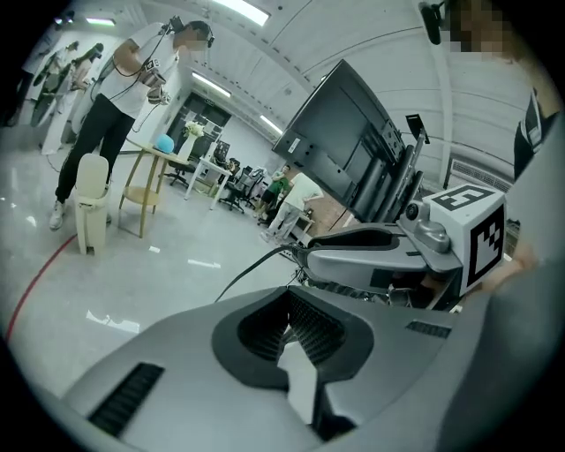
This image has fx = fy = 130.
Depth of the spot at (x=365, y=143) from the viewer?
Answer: Around 53.7 centimetres.
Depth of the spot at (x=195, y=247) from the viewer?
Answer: Around 118.8 centimetres.
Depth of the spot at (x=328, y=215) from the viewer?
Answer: Around 334.7 centimetres.
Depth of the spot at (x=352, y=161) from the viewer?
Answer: Around 53.8 centimetres.
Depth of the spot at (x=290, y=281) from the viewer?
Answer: Around 167.6 centimetres.
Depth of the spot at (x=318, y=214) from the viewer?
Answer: Around 357.6 centimetres.
